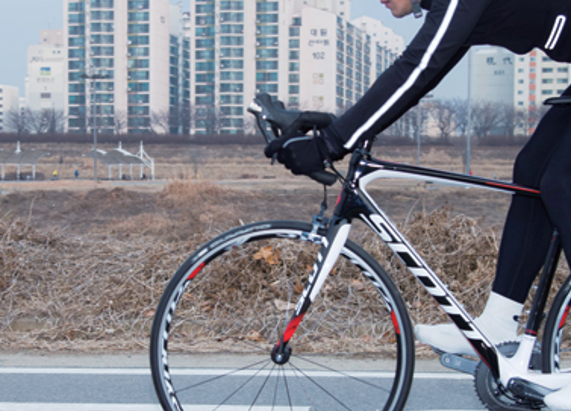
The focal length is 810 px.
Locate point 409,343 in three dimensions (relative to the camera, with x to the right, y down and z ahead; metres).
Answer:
(0.41, 0.46, 2.64)

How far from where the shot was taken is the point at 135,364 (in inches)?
186

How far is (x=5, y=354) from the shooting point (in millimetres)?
5126

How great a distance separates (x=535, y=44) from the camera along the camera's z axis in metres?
2.62

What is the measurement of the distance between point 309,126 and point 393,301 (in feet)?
2.06

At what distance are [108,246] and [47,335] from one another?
1.89 m

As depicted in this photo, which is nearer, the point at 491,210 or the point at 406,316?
the point at 406,316

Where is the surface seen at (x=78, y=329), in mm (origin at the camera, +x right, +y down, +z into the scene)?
(-1411, 849, 5598)

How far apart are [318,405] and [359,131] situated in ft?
5.38

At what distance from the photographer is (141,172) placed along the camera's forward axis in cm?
5446

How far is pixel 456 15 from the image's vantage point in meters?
2.40

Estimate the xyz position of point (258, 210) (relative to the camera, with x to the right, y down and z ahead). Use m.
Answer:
(-0.71, 0.13, 21.56)

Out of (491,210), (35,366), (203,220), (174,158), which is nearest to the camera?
(35,366)

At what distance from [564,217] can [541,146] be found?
38 centimetres

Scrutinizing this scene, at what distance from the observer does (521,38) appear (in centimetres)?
260

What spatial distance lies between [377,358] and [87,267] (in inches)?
115

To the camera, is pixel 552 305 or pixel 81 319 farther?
pixel 81 319

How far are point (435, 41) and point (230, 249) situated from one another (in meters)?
0.96

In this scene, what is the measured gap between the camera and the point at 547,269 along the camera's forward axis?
275cm

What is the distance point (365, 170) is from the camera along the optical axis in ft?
8.78

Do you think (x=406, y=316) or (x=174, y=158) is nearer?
(x=406, y=316)

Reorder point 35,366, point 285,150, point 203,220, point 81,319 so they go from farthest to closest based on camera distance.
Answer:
1. point 203,220
2. point 81,319
3. point 35,366
4. point 285,150

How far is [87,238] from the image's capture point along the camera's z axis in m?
7.87
